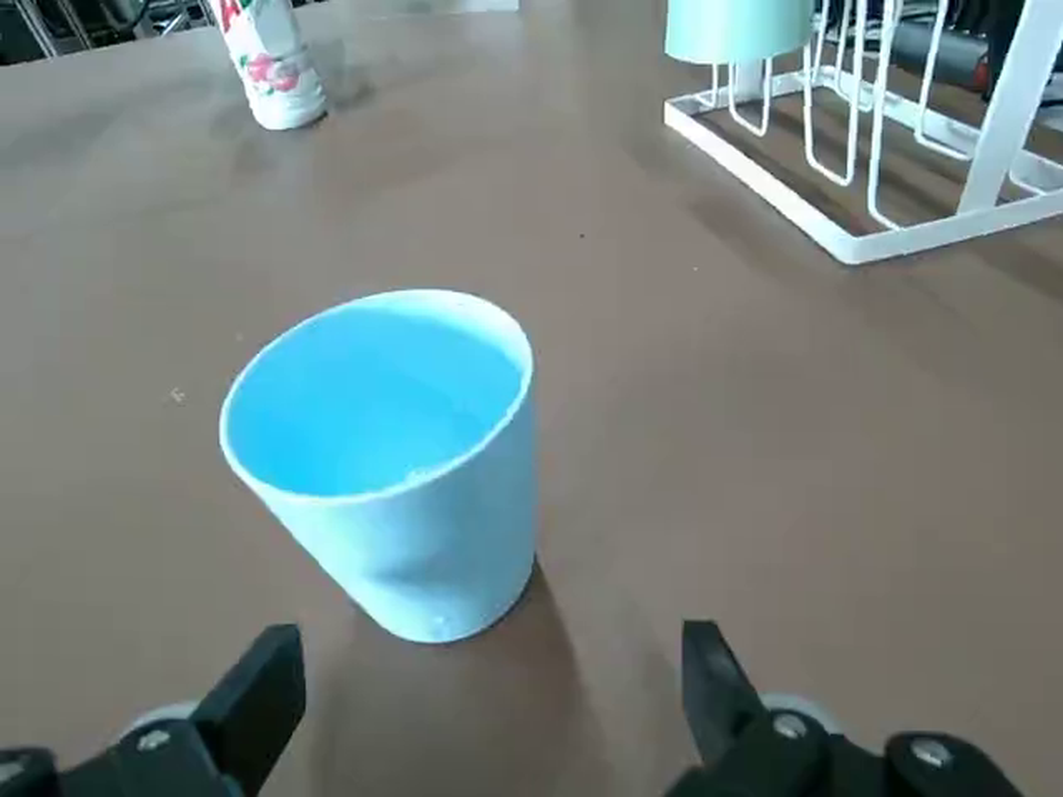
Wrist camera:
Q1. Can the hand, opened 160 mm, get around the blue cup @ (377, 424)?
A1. Yes

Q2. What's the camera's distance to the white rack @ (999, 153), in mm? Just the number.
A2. 288

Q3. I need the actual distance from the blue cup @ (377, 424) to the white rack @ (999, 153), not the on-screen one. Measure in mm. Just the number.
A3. 298

